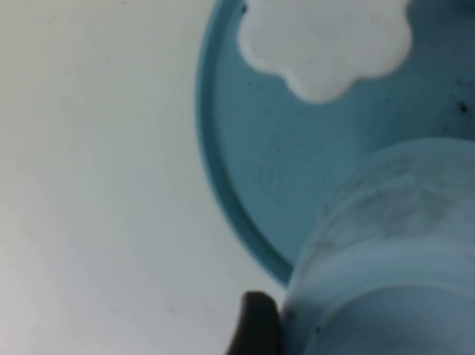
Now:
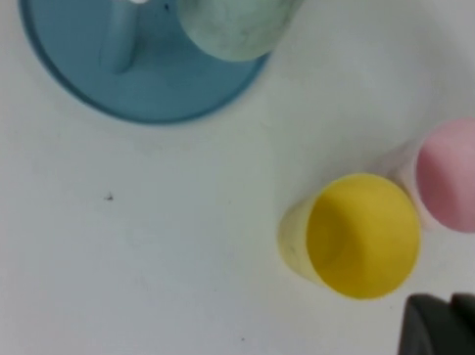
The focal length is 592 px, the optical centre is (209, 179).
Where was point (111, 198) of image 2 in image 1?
out of view
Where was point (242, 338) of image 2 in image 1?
out of view
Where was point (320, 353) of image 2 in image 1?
out of view
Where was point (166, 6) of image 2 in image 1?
[429, 83]
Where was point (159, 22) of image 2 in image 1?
[414, 117]
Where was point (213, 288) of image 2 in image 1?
out of view
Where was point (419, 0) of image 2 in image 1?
out of view
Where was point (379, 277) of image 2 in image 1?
out of view
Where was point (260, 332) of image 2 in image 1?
out of view
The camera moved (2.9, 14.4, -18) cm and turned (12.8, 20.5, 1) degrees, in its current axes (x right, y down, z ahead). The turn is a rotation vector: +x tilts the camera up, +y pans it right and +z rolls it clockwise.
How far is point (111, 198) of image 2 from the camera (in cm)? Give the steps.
In image 1: out of view, so can't triangulate
Depth by eye ≈ 41.3 cm
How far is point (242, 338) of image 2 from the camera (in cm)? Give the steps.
In image 1: out of view, so can't triangulate
Depth by eye ≈ 42.2 cm
